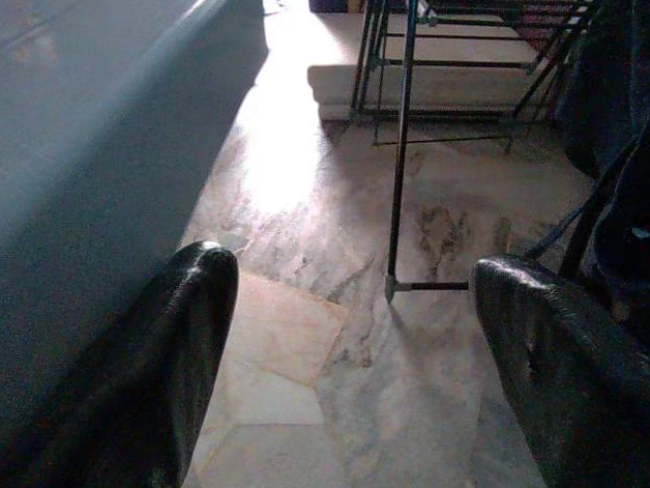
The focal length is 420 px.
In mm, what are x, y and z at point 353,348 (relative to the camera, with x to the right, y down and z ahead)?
(56, 206, 830)

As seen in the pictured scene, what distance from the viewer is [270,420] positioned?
2.381 feet

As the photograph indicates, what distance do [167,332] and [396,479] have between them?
0.721 meters

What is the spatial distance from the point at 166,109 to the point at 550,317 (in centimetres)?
9.2

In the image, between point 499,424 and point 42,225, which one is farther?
point 499,424

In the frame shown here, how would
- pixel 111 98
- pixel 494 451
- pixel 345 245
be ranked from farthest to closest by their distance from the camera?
pixel 345 245
pixel 494 451
pixel 111 98

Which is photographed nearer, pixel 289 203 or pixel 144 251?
pixel 144 251

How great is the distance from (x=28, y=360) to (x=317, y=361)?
774 millimetres

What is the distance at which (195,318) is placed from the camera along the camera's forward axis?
0.070 metres

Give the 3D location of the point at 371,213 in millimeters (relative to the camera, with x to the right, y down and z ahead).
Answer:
(122, -79, 1112)

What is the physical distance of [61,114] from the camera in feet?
0.254

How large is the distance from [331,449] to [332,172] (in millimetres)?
767

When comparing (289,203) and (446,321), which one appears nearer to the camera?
(446,321)

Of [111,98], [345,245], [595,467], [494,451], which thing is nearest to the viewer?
[595,467]

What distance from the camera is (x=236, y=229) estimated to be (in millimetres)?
1049

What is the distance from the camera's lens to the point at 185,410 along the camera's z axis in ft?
0.224

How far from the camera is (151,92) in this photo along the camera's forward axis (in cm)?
9.3

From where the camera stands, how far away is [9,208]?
0.063 m

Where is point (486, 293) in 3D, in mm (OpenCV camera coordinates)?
(36, 11, 94)

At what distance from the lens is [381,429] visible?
724 mm

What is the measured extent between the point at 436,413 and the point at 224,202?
28.52 inches

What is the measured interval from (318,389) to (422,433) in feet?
0.646

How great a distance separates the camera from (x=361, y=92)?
131.6cm
